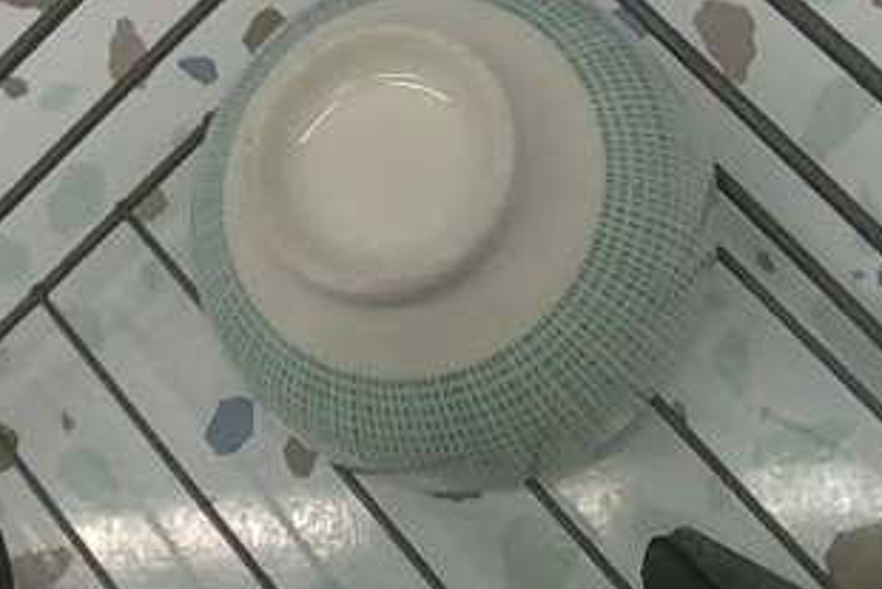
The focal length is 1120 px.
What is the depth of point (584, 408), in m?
0.210
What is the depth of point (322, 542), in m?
0.274
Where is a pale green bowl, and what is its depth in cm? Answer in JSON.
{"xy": [542, 405], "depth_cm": 20.5}
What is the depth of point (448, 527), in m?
0.266
